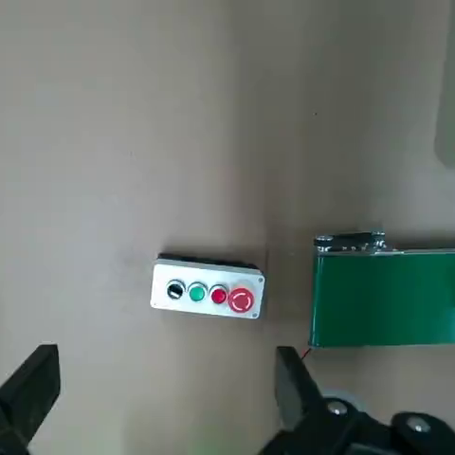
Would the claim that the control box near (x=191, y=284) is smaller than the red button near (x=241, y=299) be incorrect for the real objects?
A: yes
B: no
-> A
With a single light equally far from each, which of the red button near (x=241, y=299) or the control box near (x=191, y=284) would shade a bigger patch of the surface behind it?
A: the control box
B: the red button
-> A
